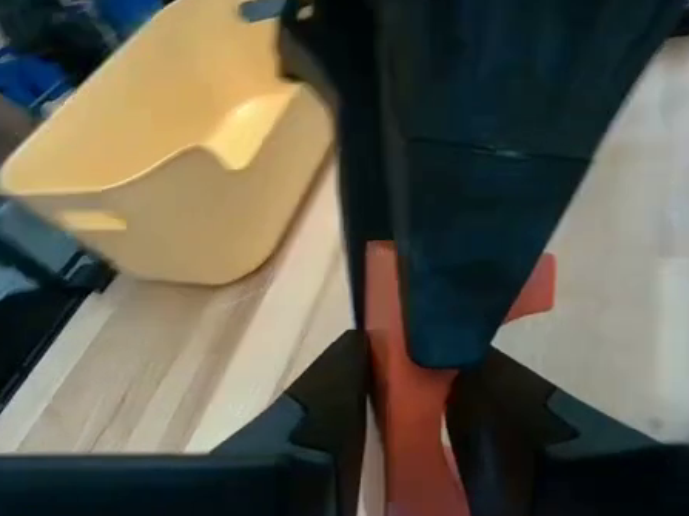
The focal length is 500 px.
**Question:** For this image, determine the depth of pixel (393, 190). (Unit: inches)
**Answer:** 3.0in.

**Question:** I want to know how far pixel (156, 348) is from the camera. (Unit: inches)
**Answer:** 14.1in.

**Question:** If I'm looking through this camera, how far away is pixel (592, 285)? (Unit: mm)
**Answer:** 263mm.

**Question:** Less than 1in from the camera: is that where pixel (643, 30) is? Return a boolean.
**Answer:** False

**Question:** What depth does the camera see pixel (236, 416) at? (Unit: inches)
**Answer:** 11.5in.

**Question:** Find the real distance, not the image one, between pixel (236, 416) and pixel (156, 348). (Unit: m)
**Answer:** 0.101m.

